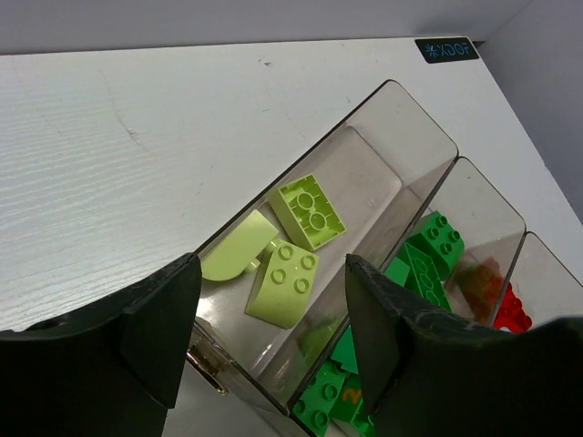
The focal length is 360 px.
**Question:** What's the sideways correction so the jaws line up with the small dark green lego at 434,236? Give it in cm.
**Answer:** Just about 12 centimeters to the right.

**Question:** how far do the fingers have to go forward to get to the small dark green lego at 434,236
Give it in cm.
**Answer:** The small dark green lego at 434,236: 9 centimeters.

